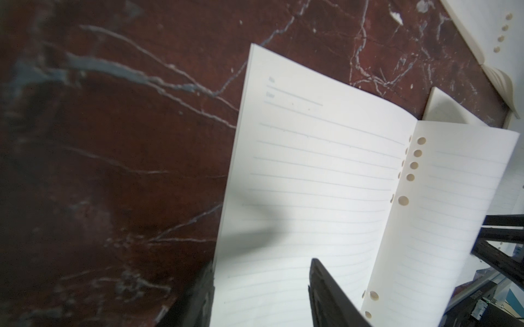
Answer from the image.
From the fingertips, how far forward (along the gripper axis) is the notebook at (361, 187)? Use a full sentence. The fingertips would come level with the notebook at (361, 187) after a forward move of 2.0in.
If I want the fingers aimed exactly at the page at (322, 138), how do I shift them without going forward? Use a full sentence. Relative to where the gripper currently aims, the page at (322, 138) lies 1.5in right and 2.0in up.
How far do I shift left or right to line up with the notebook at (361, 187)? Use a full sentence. To be in line with the notebook at (361, 187), the fingertips should slide 2.9in right.
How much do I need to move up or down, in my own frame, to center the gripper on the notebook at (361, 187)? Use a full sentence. The up/down move of the end effector in its own frame that lines it up with the notebook at (361, 187) is 0.5in up.
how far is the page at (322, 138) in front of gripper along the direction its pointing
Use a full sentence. Along the gripper's pointing direction, the page at (322, 138) lies ahead of the fingertips by 1.7in.
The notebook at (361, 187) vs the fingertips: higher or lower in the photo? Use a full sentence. In the photo, the notebook at (361, 187) appears higher than the fingertips.
